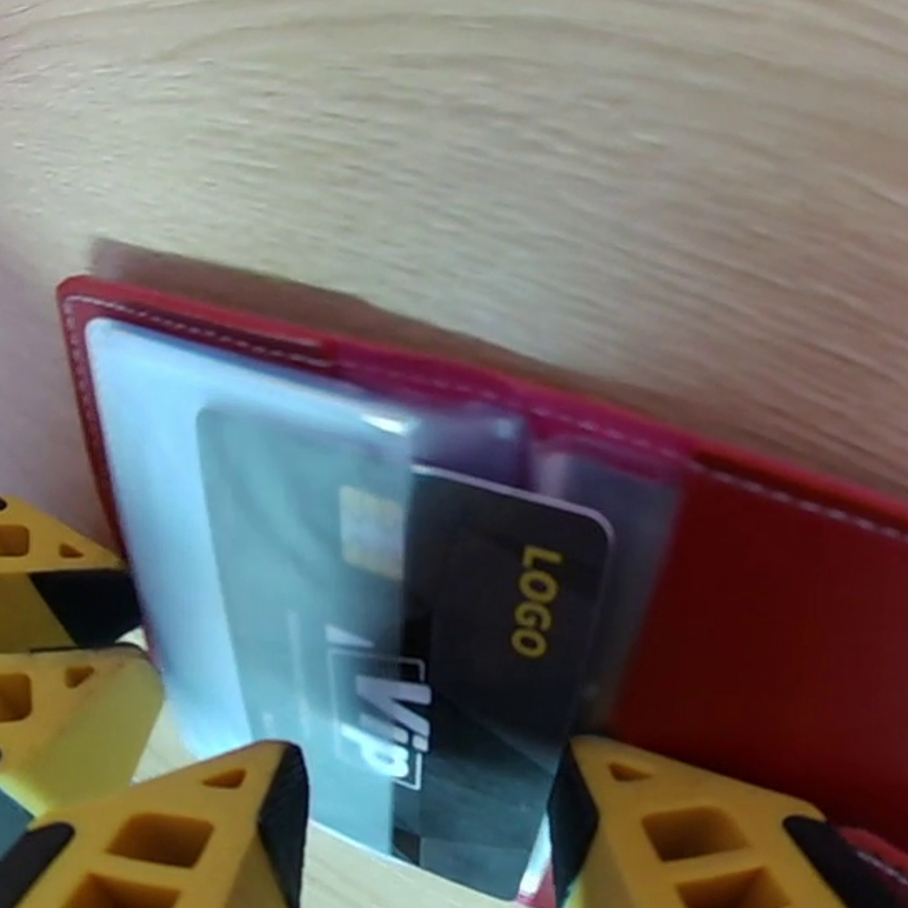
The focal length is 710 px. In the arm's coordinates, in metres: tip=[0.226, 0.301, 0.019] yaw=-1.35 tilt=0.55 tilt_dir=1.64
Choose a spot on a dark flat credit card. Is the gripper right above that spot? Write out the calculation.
Dark flat credit card: at (478, 632)
Where the gripper would land: (449, 752)
Offset right in the picture ≈ 0.004 m
Offset up in the picture ≈ 0.025 m
Picture right, in the arm's axes = (cos(yaw), sin(yaw)) = (cos(-1.35), sin(-1.35)) = (0.219, -0.976)
Picture up, in the arm's axes = (-sin(yaw), cos(yaw)) = (0.976, 0.219)
Move = offset right × picture right + offset up × picture up = 0.004 × (0.219, -0.976) + 0.025 × (0.976, 0.219) = (0.025, 0.002) m
New position = tip + move = (0.226, 0.301) + (0.025, 0.002) = (0.251, 0.303) m
Distance to move = √(0.025² + 0.002²) = 0.025 m
Lined up (within 0.02 m)? 0.025 ≥ 0.02, so no
